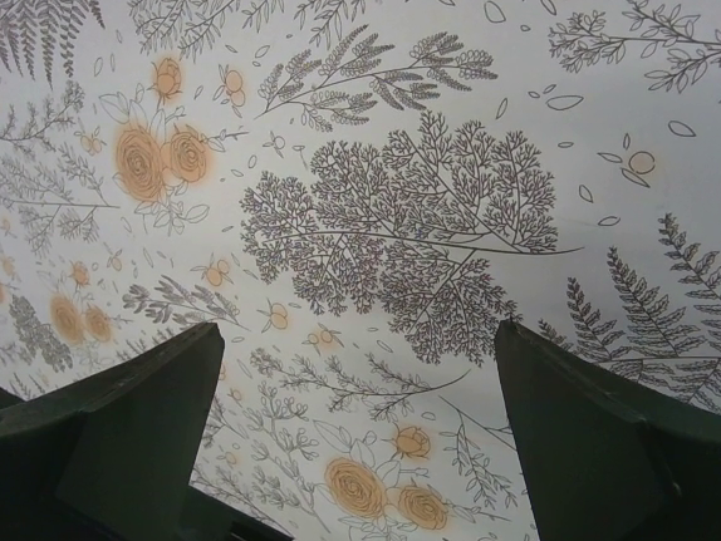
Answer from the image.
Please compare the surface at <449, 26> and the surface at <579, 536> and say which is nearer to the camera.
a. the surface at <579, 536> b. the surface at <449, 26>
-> a.
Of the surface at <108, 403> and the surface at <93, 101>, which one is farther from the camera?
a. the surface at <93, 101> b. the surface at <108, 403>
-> a.
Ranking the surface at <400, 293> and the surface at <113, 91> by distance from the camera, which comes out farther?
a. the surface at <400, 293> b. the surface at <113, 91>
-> b.
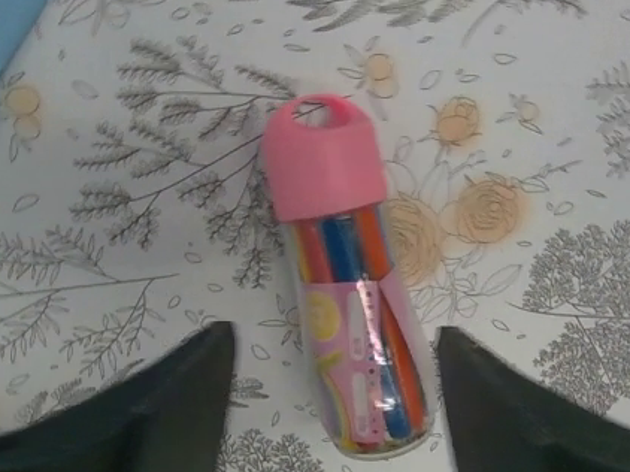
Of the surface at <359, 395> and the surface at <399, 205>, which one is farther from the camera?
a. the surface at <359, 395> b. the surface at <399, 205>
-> b.
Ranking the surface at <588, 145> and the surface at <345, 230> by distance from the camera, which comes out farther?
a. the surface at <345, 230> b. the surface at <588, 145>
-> b.
